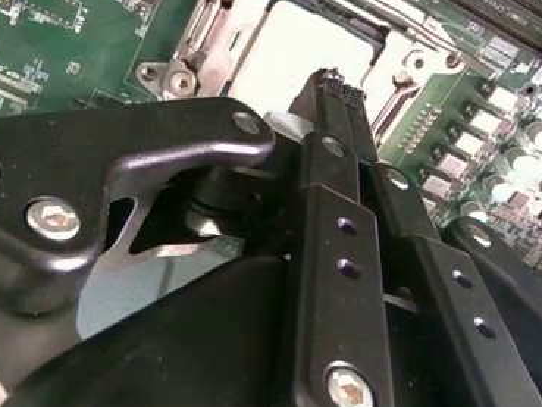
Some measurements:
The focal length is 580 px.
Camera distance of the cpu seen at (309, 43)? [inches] Estimated at 7.6 inches.
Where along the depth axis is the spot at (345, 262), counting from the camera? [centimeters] It's 8.8 centimeters away.
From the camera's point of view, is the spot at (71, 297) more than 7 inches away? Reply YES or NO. NO.
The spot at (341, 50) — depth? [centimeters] 19.5 centimeters from the camera.
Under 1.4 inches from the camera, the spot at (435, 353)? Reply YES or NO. NO.
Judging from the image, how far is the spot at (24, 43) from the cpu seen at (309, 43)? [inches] Close to 4.0 inches.
